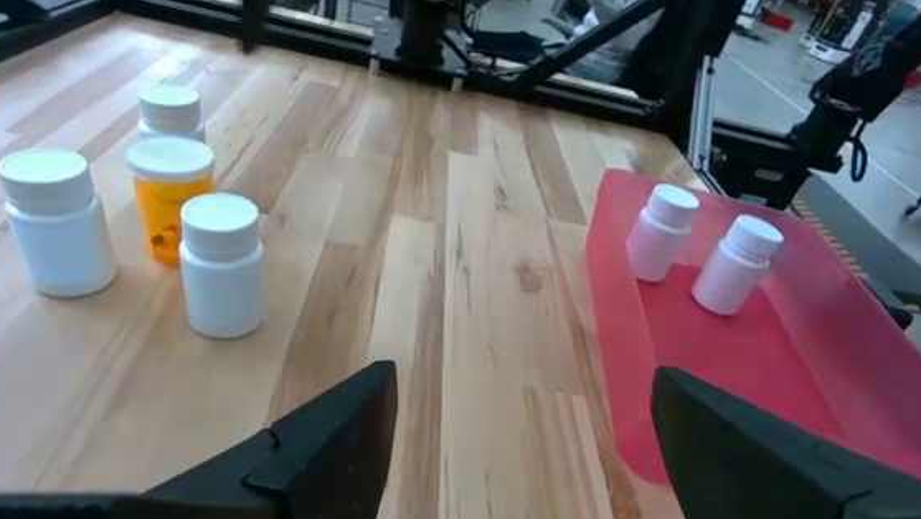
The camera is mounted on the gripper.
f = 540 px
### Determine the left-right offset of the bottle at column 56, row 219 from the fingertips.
My estimate is 224 mm to the left.

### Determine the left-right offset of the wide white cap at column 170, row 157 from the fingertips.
My estimate is 189 mm to the left.

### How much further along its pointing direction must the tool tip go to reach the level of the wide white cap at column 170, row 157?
About 213 mm, forward only.

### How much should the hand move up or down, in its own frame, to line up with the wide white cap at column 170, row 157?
Nudge it 28 mm up.

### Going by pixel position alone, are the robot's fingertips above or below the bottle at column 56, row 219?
In the picture, the robot's fingertips are below the bottle at column 56, row 219.

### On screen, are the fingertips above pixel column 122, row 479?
Yes.

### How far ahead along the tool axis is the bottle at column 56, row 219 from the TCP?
That'd be 164 mm.

